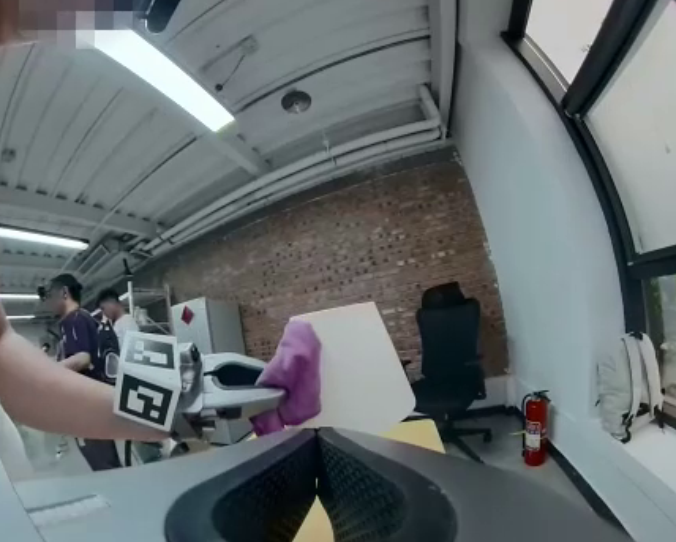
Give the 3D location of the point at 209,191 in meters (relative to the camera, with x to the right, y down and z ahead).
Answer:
(-1.571, -1.027, 2.721)

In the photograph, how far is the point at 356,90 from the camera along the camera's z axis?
187.6 centimetres

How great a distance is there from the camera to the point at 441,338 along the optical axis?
169.3cm

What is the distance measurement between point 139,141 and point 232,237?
1458mm

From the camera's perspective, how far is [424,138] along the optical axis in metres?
2.011

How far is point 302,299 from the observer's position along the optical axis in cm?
241.6

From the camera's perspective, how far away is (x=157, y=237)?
2.651 metres

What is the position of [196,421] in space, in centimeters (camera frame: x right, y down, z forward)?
(-15.3, 15.9, 20.0)

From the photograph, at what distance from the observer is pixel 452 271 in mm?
2062

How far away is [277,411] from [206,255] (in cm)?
311.9

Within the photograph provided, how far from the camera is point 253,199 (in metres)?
2.456

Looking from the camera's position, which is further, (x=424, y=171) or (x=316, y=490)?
(x=424, y=171)

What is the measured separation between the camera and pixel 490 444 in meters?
1.285

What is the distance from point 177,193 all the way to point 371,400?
322.9 cm

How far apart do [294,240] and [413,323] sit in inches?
57.42

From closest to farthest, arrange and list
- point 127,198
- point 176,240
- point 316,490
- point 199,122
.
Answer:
point 316,490, point 199,122, point 127,198, point 176,240

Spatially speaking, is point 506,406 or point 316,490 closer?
point 316,490

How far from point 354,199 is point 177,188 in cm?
206.4

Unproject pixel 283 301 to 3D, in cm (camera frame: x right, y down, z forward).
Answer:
(-57.7, 31.2, 247.0)

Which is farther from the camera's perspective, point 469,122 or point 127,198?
point 127,198

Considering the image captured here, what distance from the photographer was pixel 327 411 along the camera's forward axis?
261 millimetres

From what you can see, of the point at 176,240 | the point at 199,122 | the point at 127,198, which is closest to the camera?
the point at 199,122

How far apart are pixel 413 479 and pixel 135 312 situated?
3573 mm
